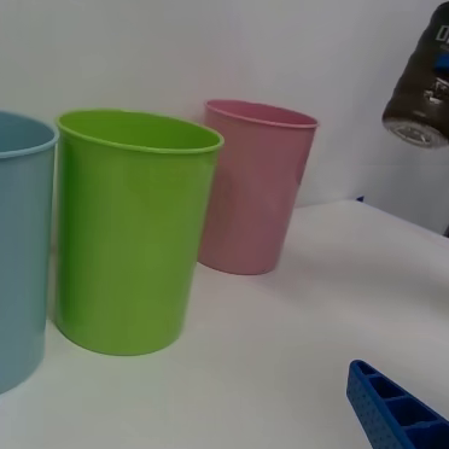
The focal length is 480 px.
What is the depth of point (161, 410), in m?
0.40
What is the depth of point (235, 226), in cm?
61.3
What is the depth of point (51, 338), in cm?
47.6
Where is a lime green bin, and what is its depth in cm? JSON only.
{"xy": [130, 216], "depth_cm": 40.1}
